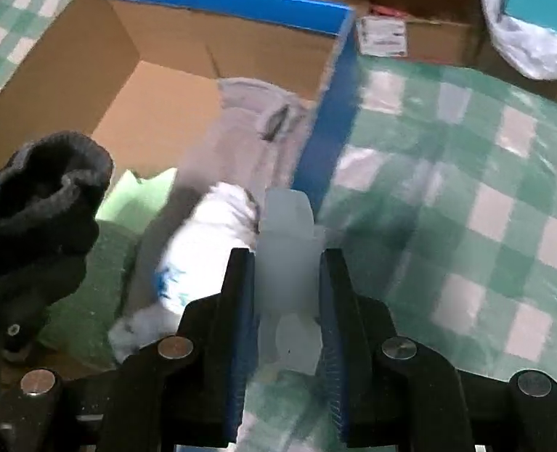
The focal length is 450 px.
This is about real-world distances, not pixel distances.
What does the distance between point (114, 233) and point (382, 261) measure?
183mm

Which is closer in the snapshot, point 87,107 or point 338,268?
point 338,268

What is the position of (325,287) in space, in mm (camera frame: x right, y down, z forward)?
(12, 16, 115)

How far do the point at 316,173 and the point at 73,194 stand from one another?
153 mm

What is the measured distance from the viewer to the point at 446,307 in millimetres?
276

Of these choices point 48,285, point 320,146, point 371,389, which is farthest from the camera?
point 320,146

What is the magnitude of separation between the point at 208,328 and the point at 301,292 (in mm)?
43

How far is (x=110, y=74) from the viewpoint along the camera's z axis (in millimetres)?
367

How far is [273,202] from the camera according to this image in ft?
0.446

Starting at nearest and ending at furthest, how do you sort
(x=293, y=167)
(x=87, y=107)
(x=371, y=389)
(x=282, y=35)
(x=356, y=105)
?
(x=371, y=389)
(x=293, y=167)
(x=282, y=35)
(x=356, y=105)
(x=87, y=107)

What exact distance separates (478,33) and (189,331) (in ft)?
2.189

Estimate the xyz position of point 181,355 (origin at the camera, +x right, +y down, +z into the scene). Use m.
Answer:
(-0.018, 0.025, 0.083)

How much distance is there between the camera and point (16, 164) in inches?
5.41

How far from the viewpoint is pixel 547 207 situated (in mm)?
288

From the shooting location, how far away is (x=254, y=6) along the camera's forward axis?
10.39 inches

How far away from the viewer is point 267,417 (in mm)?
270

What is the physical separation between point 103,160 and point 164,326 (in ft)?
0.367

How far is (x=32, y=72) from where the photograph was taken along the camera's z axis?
0.287 meters

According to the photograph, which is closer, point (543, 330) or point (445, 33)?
point (543, 330)

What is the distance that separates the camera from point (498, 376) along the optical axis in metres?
0.263

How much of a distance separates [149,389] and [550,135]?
335 millimetres

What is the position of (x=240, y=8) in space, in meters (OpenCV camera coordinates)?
(-0.026, -0.143, 0.271)

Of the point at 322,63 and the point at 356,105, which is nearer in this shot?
the point at 322,63
